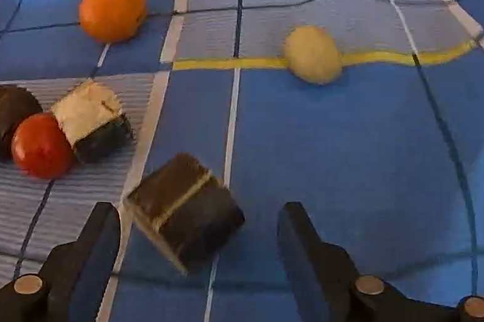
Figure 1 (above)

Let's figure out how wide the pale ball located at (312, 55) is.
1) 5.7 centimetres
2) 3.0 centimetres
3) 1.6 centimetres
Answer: 2)
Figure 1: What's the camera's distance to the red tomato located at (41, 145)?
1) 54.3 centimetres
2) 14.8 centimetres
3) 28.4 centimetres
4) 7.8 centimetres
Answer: 2)
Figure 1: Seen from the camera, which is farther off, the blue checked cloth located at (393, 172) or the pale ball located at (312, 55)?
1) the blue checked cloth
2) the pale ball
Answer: 2)
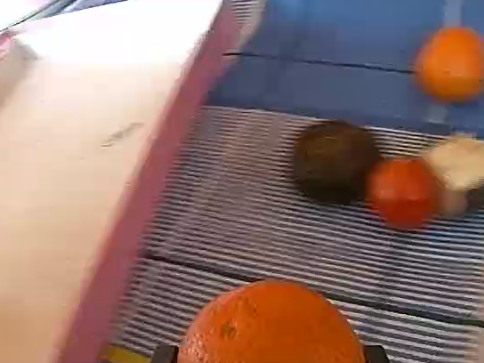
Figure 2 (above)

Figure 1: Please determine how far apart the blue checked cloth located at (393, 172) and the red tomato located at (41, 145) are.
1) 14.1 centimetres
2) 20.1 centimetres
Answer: 1)
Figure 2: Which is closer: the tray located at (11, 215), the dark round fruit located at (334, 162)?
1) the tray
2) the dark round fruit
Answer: 2)
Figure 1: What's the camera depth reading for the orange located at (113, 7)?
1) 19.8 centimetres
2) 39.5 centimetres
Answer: 1)
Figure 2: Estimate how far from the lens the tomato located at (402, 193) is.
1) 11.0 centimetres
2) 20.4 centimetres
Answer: 2)
